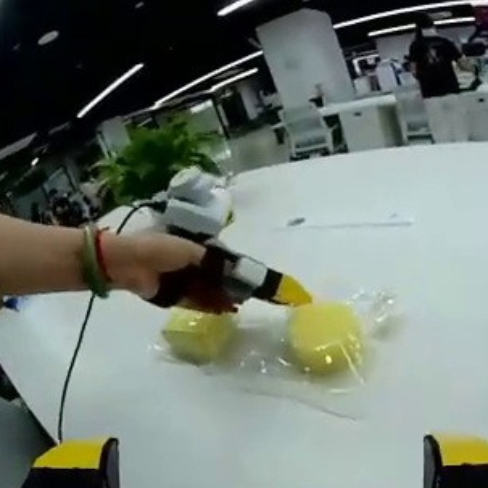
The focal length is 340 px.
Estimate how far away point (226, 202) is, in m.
0.363
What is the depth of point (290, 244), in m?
0.627
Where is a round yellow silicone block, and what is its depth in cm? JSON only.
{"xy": [326, 342], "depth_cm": 31.7}
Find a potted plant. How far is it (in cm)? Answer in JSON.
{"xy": [158, 152], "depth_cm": 85.2}
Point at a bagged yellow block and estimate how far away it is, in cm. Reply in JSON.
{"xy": [197, 337], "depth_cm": 40.2}
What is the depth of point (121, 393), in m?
0.415
